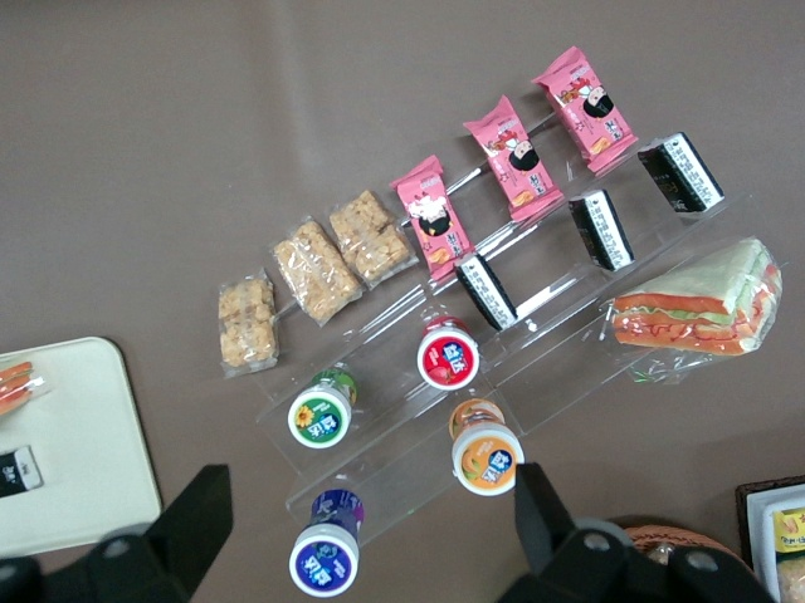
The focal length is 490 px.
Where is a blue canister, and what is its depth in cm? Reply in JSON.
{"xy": [322, 565], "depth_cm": 38.5}
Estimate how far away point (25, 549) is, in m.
0.64
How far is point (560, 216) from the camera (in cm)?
57.6
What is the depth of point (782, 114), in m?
0.56
